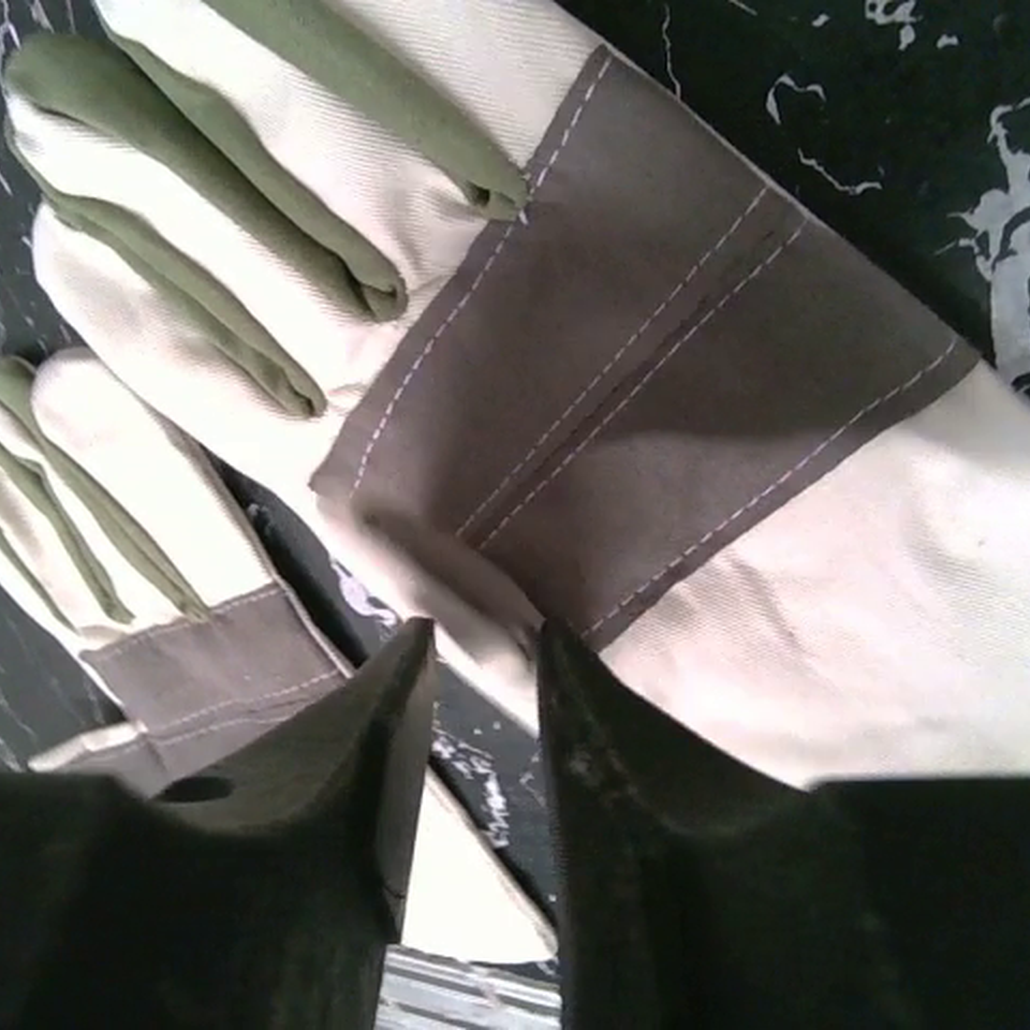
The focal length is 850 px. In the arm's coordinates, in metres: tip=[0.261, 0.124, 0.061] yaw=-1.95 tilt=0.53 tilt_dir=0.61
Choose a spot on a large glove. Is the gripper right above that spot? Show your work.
Large glove: pixel (672, 387)
Spot straight below the gripper: (569, 528)
Offset right in the image ~ 0.018 m
Offset up in the image ~ 0.036 m
Image right, in the arm's axes = (cos(yaw), sin(yaw)) = (cos(-1.95), sin(-1.95)) = (-0.370, -0.929)
Image up, in the arm's axes = (-sin(yaw), cos(yaw)) = (0.929, -0.370)
Move = offset right * image right + offset up * image up = 0.018 * (-0.370, -0.929) + 0.036 * (0.929, -0.370) = (0.027, -0.030) m
New position = tip + move = (0.261, 0.124) + (0.027, -0.030) = (0.288, 0.094) m
Distance to move = sqrt(0.027**2 + (-0.030)**2) = 0.040 m
Lined up (within 0.02 m)? 0.040 >= 0.02, so no
